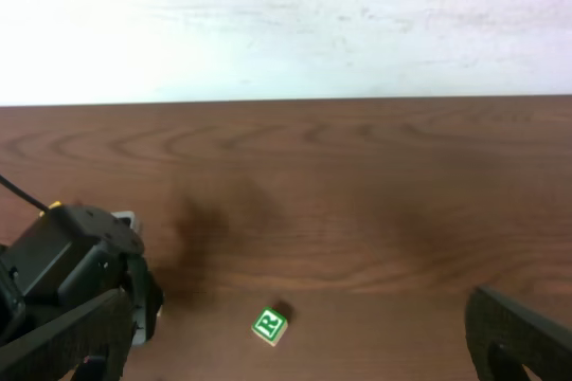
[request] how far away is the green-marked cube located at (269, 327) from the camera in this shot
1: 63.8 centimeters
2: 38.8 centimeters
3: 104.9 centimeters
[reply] 2
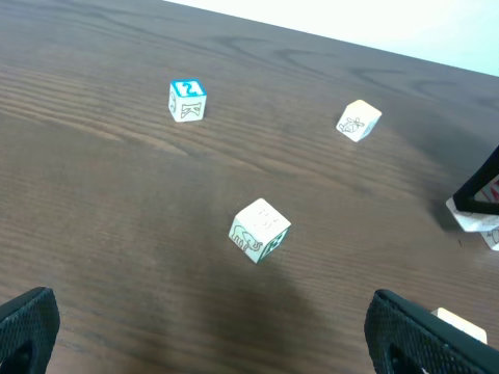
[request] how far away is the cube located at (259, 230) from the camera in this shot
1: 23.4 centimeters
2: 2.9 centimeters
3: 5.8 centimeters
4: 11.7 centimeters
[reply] 1
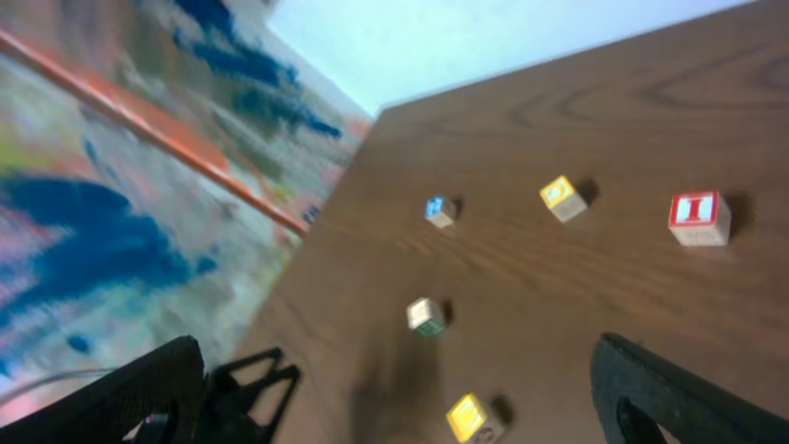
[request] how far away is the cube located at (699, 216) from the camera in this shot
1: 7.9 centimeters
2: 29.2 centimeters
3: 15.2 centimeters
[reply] 2
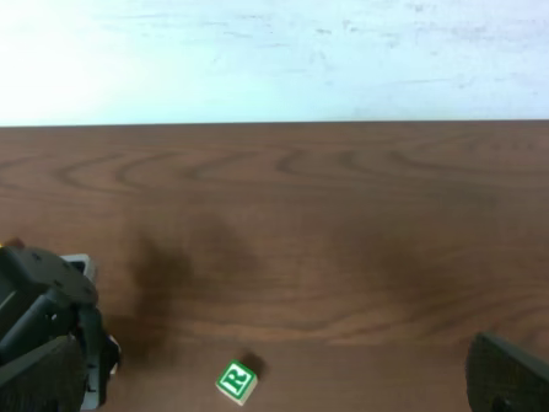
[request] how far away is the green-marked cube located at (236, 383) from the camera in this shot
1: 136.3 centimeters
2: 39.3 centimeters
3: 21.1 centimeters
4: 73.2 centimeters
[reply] 2
